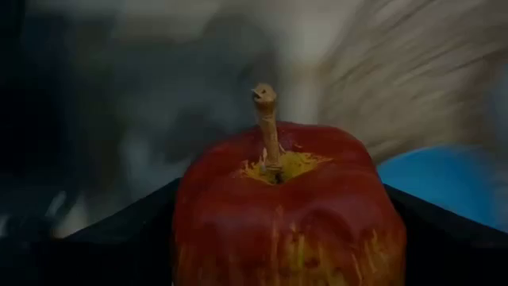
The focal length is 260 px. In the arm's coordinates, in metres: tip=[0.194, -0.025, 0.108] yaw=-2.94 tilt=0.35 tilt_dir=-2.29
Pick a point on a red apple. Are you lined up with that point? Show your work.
Red apple: at (286, 210)
Spot straight below the gripper: (279, 190)
Error right in the image: about -0.015 m (as if seen from straight overhead; perspective puts the point's pixel right of the landing spot)
Error up in the image: about 0.009 m (as if seen from straight overhead; perspective puts the point's pixel below the landing spot)
Image right, in the arm's axes = (cos(yaw), sin(yaw)) = (cos(-2.94), sin(-2.94)) = (-0.980, -0.200)
Image up, in the arm's axes = (-sin(yaw), cos(yaw)) = (0.200, -0.980)
Move = error right * image right + error up * image up = -0.015 * (-0.980, -0.200) + 0.009 * (0.200, -0.980) = (0.017, -0.006) m
New position = tip + move = (0.194, -0.025) + (0.017, -0.006) = (0.211, -0.031) m
Length of the move = sqrt(0.017^2 + (-0.006)^2) = 0.018 m
Lined up (within 0.02 m)? 0.018 < 0.02, so yes
